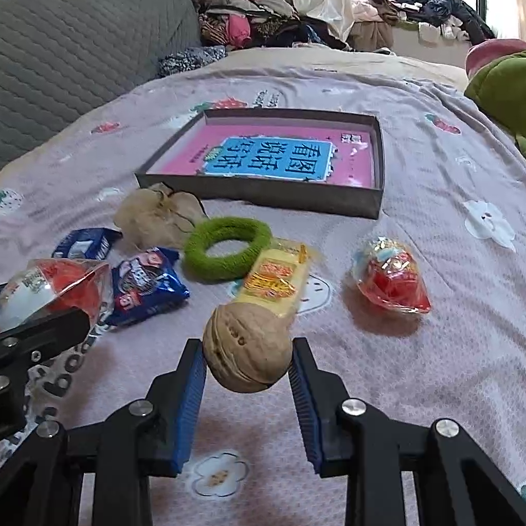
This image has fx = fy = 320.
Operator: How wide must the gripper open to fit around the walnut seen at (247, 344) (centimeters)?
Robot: 3.2
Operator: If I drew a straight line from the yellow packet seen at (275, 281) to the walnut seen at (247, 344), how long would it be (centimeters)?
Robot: 11.6
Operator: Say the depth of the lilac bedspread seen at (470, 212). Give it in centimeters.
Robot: 29.5
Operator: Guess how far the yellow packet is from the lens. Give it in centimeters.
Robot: 21.7
